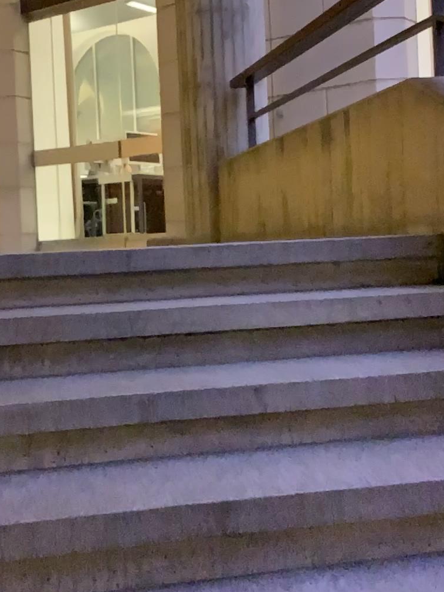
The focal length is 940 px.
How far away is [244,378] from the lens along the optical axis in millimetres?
2105

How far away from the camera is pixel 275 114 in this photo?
454 centimetres

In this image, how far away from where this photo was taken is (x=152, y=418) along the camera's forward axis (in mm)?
2060

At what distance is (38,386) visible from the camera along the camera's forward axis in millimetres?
2096

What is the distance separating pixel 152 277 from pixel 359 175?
1154mm

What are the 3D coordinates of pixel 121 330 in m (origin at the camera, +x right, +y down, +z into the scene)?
(-0.25, 0.09, 2.37)

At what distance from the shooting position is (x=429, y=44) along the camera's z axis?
3.08m

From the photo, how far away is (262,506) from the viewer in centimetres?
177

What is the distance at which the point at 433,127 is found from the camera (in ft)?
9.52

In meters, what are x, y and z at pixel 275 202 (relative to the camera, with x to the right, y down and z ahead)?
(0.25, -0.44, 4.41)

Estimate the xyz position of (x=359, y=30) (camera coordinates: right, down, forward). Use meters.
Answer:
(0.55, -1.07, 3.76)

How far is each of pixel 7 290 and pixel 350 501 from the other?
1.15 metres

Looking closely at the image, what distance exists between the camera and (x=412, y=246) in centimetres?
286

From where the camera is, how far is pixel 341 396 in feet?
7.03
